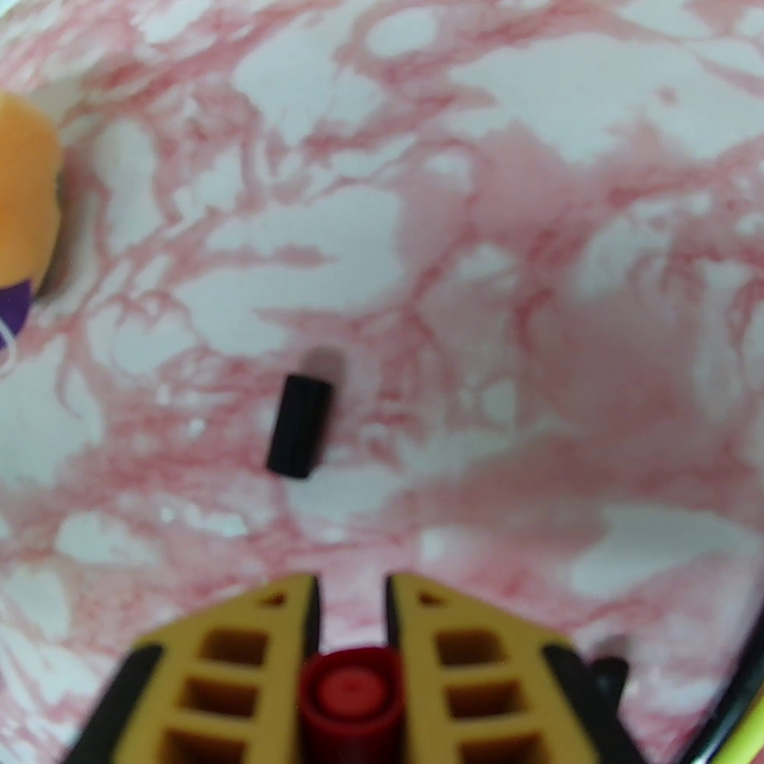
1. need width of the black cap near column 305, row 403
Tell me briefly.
That'd be about 15 millimeters.
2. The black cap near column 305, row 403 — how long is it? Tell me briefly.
Approximately 31 millimeters.
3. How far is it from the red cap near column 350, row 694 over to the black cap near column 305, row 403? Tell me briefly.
They're about 101 millimeters apart.
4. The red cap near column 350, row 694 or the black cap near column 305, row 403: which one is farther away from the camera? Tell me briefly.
The black cap, it's more distant.
